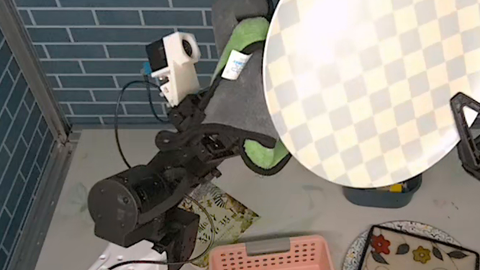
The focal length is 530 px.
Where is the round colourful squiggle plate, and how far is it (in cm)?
(352, 261), 100.1 cm
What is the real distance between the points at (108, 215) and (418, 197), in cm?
74.0
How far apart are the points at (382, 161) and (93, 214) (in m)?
0.296
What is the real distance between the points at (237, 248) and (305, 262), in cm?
14.3
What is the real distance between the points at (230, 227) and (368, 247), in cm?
27.4
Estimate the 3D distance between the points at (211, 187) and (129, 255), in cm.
57.8
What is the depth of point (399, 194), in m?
1.080
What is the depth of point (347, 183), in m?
0.547
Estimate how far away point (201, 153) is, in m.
0.508
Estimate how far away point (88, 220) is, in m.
1.070
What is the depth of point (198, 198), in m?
1.098
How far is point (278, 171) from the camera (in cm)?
55.0
